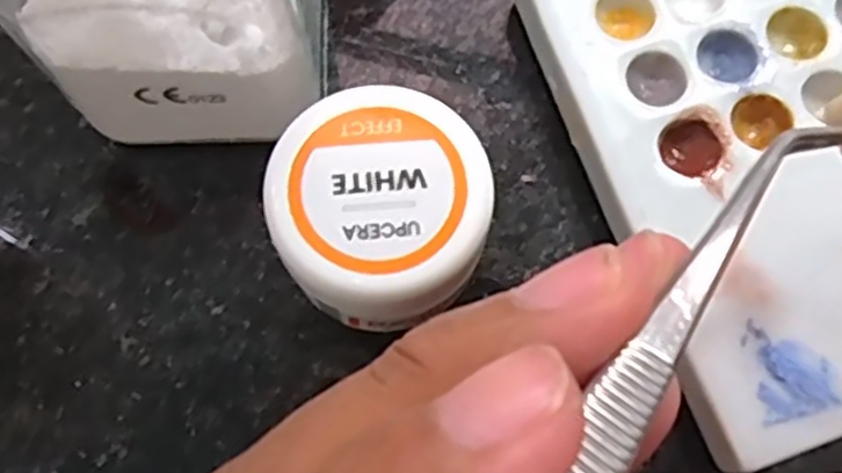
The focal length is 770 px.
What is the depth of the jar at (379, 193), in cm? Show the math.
Edges: (378, 85), (378, 331)
Physical size ~ 3.9 cm
Size in the image = 331 - 85 = 246 px
Distance = focal length * physical size / size in the image = 770 * 3.9 / 246 = 12.2 cm
